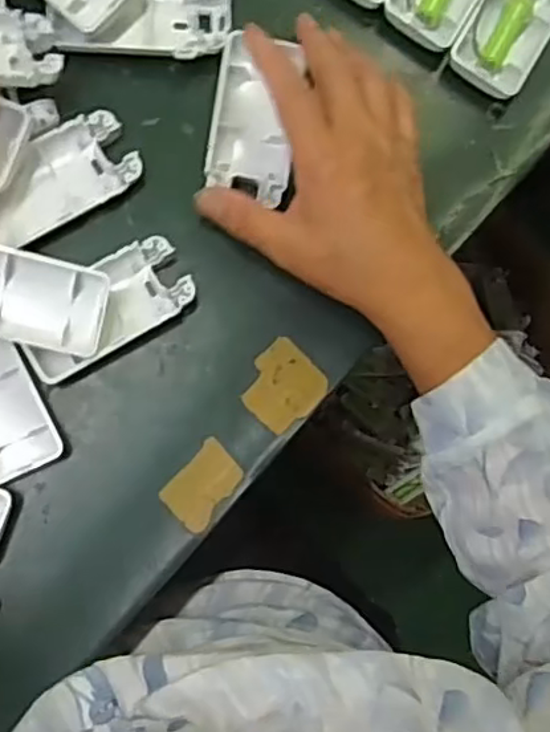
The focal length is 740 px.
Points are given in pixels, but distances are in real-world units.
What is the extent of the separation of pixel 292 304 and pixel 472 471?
0.14m

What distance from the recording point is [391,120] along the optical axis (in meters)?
0.42

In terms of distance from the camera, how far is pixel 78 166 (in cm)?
43.6

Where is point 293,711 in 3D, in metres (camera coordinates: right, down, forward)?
(0.008, 0.155, 0.317)

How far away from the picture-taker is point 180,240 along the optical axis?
437 mm

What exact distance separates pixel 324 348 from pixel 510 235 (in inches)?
27.31

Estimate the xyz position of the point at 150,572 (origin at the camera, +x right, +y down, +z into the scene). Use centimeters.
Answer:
(-7.0, 11.6, 41.2)

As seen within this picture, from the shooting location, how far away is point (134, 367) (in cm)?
42.3

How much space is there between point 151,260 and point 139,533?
152 millimetres

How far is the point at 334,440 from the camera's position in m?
0.97

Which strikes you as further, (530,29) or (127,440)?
(530,29)

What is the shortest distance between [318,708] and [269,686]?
0.03m

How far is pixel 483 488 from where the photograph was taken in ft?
1.31

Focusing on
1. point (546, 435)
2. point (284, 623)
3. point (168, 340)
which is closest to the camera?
point (546, 435)

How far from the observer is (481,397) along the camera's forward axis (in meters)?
0.39

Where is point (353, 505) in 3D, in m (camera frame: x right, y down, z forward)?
(0.104, 0.186, 0.966)

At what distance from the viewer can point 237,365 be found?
42.8 cm

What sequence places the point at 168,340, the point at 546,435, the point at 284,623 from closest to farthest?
1. the point at 546,435
2. the point at 168,340
3. the point at 284,623

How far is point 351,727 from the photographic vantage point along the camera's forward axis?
299mm

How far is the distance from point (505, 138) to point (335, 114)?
0.371ft

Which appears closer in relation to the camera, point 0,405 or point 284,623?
point 0,405

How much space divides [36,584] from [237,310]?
0.620ft

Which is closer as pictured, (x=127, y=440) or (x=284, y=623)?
(x=127, y=440)
